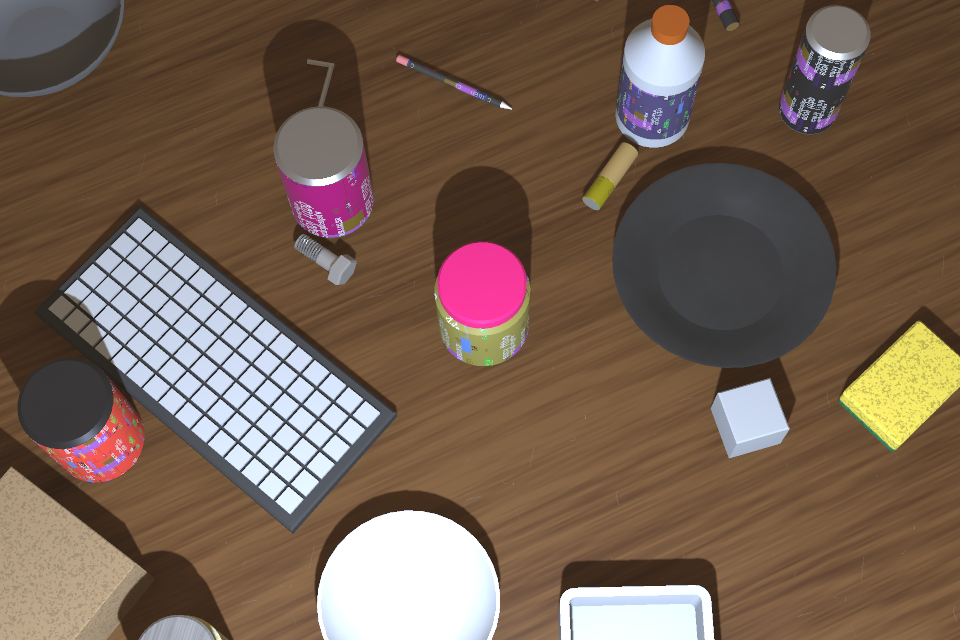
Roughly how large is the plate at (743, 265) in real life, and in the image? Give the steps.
Actual span ≈ 19.0 cm
Endpoints: (613, 265), (835, 265)
Span in the image = 835 - 613 = 222 px
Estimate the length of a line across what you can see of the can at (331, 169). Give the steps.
Actual span ≈ 7.1 cm
Endpoints: (283, 182), (366, 161)
Span in the image = √((366 - 283)² + (182 - 161)²) = 86 px
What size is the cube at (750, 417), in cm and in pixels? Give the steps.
Actual span ≈ 5.4 cm
Endpoints: (718, 428), (781, 407)
Span in the image = √((781 - 718)² + (428 - 407)²) = 66 px
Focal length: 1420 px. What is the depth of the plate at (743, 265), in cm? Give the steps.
Depth = focal length · actual span / span in the image = 1420 · 19.0 / 222 = 121.5 cm
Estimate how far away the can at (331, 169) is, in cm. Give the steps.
Depth = focal length · actual span / span in the image = 1420 · 7.1 / 86 = 117.2 cm
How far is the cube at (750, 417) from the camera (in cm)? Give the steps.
Depth = focal length · actual span / span in the image = 1420 · 5.4 / 66 = 116.2 cm
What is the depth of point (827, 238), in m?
1.22
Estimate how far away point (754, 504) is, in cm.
116.2
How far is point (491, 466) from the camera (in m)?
1.18
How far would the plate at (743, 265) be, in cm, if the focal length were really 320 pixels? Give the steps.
Depth = focal length · actual span / span in the image = 320 · 19.0 / 222 = 27.4 cm
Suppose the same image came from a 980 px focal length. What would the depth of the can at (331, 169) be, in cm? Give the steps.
Depth = focal length · actual span / span in the image = 980 · 7.1 / 86 = 80.9 cm
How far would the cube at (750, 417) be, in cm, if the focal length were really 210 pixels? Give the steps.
Depth = focal length · actual span / span in the image = 210 · 5.4 / 66 = 17.2 cm
